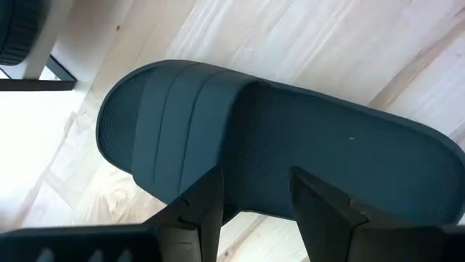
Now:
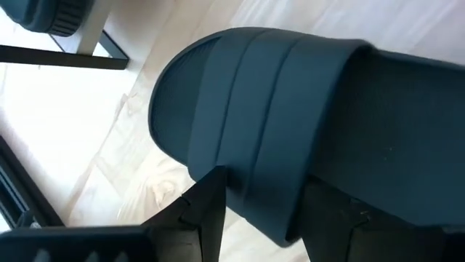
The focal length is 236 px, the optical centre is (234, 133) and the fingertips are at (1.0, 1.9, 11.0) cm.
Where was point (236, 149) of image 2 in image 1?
[168, 157]
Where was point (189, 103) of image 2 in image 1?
[133, 121]
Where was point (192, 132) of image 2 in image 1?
[134, 146]
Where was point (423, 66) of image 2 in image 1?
[298, 94]
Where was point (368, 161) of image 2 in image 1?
[273, 159]
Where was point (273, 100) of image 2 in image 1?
[192, 123]
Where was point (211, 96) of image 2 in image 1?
[147, 117]
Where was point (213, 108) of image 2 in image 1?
[149, 126]
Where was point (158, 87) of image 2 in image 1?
[104, 108]
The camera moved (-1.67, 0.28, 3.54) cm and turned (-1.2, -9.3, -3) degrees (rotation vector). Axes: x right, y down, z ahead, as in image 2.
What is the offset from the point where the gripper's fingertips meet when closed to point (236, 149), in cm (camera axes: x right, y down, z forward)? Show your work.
Match in image 1: (168, 157)
Lens distortion: small
With the camera's turn undone = (168, 157) rotated by (1.2, 9.3, 3) degrees = (207, 149)
Shift in x = 207 - 236 = -29 px
Pixels from centre = 207 - 234 = -27 px
Depth = (focal length * move right - pixels from centre * move ahead) / shift = (236 * (-1.67) - (-27) * 3.54) / (-29) = (-394.12 - (-95.58)) / (-29) = -298.54 / (-29) = 10.3 cm
Right of the camera = (x - centre x) * depth / focal length = (236 - 234) * 10.3 / 236 = 0.1 cm
Down from the camera = (y - centre y) * depth / focal length = (149 - 133) * 10.3 / 236 = 0.7 cm
Offset = (right, down, depth) - fingertips = (0.1, 0.7, 10.3) - (1.0, 1.9, 11.0) = (-0.9, -1.2, -0.7) cm
Between the fingers? maybe
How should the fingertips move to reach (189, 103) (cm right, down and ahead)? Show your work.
Match in image 1: (133, 121)
Lens distortion: small, but the parallax is too slight for a reliable depth
Depth by eye ≈ 14.7 cm
Right of the camera = (x - centre x) * depth / focal length = (189 - 234) * 14.7 / 236 = -2.8 cm
Down from the camera = (y - centre y) * depth / focal length = (103 - 133) * 14.7 / 236 = -1.9 cm
Offset = (right, down, depth) - fingertips = (-2.8, -1.9, 14.7) - (1.0, 1.9, 11.0) = (-3.8, -3.8, 3.7) cm
Between the fingers? no
